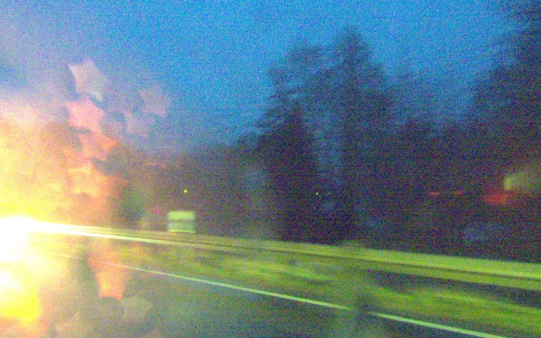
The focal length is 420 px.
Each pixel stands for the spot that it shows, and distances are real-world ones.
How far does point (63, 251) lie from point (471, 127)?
3222 cm

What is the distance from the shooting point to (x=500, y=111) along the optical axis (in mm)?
38380

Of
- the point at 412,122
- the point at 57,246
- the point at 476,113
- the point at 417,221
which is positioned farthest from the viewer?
the point at 476,113

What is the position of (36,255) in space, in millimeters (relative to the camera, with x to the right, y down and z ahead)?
(-5439, 1966, 9862)

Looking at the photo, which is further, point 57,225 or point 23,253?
point 57,225

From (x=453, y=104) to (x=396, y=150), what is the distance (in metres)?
11.1

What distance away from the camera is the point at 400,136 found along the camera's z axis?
2957 cm

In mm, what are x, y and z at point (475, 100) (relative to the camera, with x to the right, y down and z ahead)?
(20160, -6503, 41202)

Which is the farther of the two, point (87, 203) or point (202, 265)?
point (87, 203)

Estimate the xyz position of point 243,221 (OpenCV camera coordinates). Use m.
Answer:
(-4.05, 7.76, 63.49)

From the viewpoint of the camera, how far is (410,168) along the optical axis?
28702 mm

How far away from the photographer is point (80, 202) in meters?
54.4

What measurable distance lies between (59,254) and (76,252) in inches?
36.9

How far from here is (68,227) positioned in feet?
44.1

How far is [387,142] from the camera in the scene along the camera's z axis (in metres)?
33.2

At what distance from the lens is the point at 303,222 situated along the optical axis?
53.1m

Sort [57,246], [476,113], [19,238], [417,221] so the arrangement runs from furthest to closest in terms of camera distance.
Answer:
[476,113]
[417,221]
[57,246]
[19,238]

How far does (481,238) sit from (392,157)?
39.5ft

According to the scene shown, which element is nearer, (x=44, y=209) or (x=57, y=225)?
(x=57, y=225)

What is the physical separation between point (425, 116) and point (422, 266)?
973 cm

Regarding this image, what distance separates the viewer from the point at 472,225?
115 feet

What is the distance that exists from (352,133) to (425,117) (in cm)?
1971

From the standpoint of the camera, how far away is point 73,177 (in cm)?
4922
